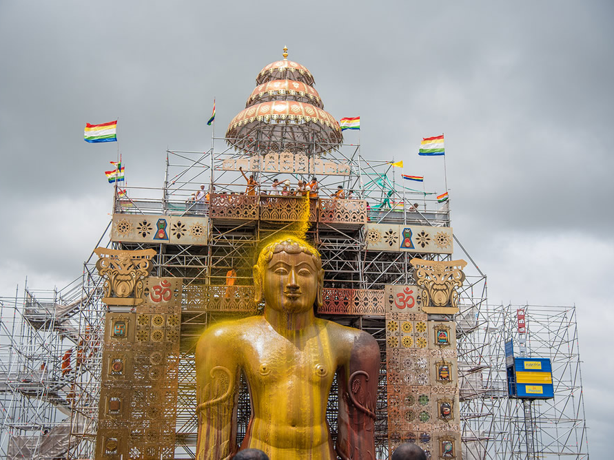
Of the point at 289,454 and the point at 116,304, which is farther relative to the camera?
the point at 116,304

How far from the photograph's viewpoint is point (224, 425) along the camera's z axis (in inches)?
399

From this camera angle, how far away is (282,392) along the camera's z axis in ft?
32.1

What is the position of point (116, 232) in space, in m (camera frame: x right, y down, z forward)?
(-5.26, 0.07, 18.26)

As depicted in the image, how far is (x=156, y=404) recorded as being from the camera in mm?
14186

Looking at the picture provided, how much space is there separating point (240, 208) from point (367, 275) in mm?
5800

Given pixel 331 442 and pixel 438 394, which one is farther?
pixel 438 394

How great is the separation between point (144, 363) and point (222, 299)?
2293mm

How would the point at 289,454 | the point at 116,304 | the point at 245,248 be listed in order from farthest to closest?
1. the point at 245,248
2. the point at 116,304
3. the point at 289,454

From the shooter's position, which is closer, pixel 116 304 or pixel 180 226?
pixel 116 304

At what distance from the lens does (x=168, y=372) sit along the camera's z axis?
1441 cm

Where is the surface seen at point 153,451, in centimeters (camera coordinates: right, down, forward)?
(-324, 467, 1396)

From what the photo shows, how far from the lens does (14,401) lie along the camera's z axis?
19.2m

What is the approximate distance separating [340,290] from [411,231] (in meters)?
4.64

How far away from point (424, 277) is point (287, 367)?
6479 millimetres

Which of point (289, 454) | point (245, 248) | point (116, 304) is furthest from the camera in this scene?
point (245, 248)

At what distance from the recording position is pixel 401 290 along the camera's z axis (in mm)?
15971

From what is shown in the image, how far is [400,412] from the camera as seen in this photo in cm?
1531

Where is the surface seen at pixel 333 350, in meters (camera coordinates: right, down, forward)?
(0.42, 1.87, 10.31)

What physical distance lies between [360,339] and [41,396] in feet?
41.4

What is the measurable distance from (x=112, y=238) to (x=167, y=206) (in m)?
2.65

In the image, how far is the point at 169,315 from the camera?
590 inches

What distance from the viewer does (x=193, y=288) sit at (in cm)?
1560
